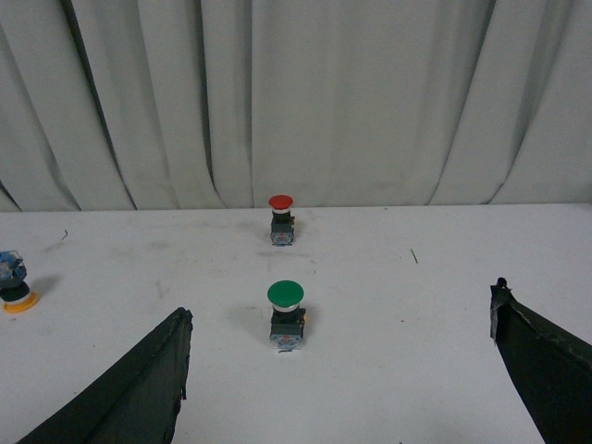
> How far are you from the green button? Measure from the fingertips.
Approximately 28.8 cm.
